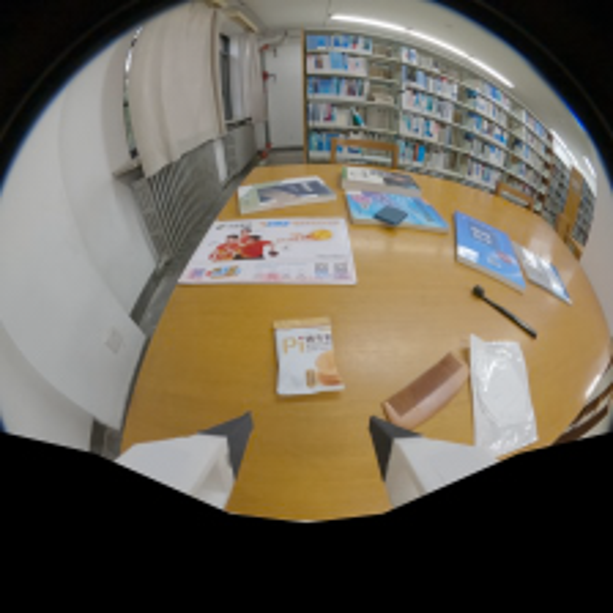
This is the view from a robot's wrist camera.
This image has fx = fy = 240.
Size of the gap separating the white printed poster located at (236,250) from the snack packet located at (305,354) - 86 millimetres
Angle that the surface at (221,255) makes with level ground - 0 deg
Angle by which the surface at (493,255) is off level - 1 deg
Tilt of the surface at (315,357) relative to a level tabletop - 4 deg
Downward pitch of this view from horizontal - 49 deg
